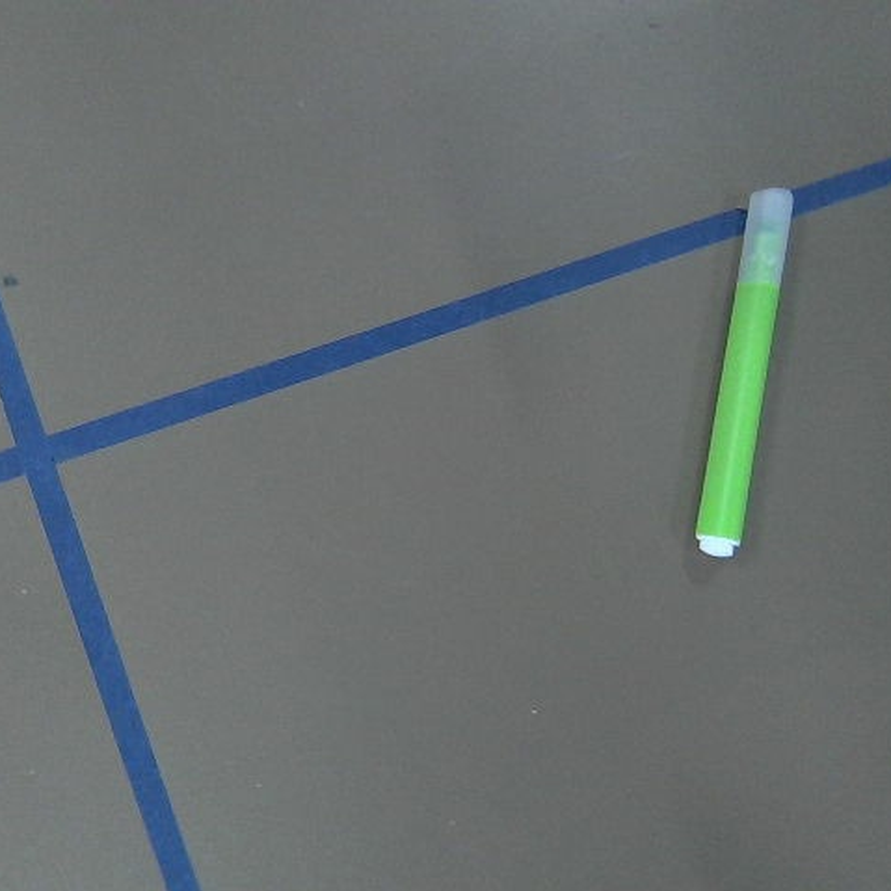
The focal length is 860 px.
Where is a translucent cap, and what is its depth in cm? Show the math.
Location: (769, 212)
Edges: (760, 281), (773, 188)
Apparent size = √((773 − 760)² + (281 − 188)²) = 94 px
Physical size ≈ 3.5 cm
Depth = focal length × physical size / apparent size = 860 × 3.5 / 94 = 32.0 cm
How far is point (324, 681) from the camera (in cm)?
30.0
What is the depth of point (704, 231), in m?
0.323
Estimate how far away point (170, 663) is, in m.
0.295
